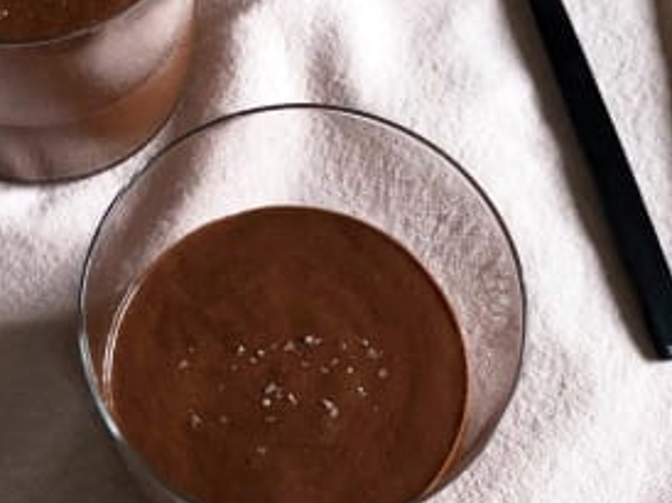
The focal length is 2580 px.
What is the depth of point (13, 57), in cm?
48.7
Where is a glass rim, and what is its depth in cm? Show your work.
Location: (275, 111)
Edge pixels: (109, 430), (491, 199)
Apparent span = √((491 - 109)² + (430 - 199)²) = 446 px
Real span ≈ 8.3 cm
Distance = focal length × real span / apparent span = 2580 × 8.3 / 446 = 48.0 cm
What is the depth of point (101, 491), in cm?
51.5
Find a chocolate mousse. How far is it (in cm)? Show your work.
Location: (290, 371)
Edge pixels: (114, 330), (464, 410)
Apparent span = √((464 - 114)² + (410 - 330)²) = 359 px
Real span ≈ 6.9 cm
Distance = focal length × real span / apparent span = 2580 × 6.9 / 359 = 49.6 cm
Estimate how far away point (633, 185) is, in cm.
52.9
